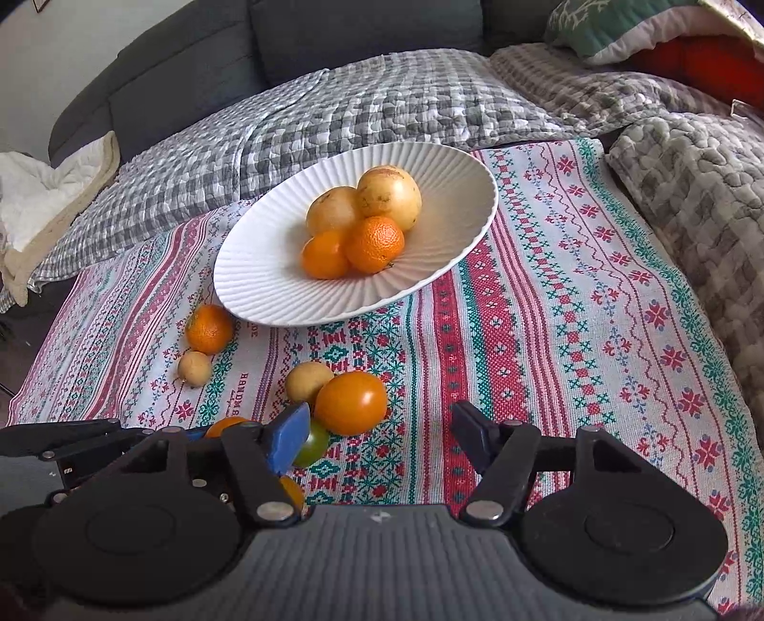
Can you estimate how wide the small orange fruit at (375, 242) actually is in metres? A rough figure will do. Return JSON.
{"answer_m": 0.04}
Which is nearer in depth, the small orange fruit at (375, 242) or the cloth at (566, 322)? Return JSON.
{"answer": "cloth"}
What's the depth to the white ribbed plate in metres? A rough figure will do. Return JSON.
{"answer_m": 0.24}
